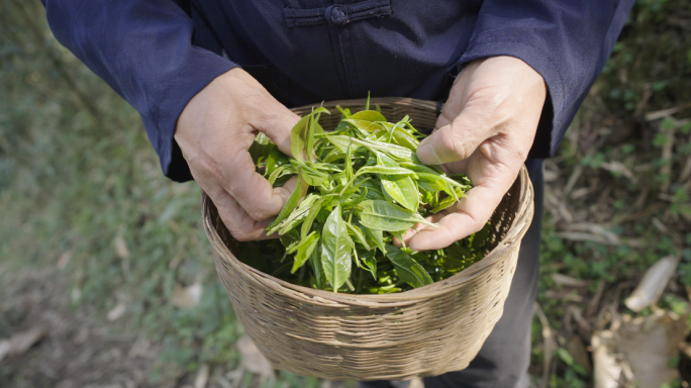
The camera is separated from the woven bamboo basket by 0.445 m.
The z-distance from the camera to the spot at (361, 236) is 0.486 m.
The distance separating the basket rim at (392, 297) and the woven bamboo basket at (378, 319) is roughly 0.024 m.
The photo places the basket rim at a depth of 0.439 m.
The distance between the camera and the spot at (337, 165) comes out to 0.549 m.
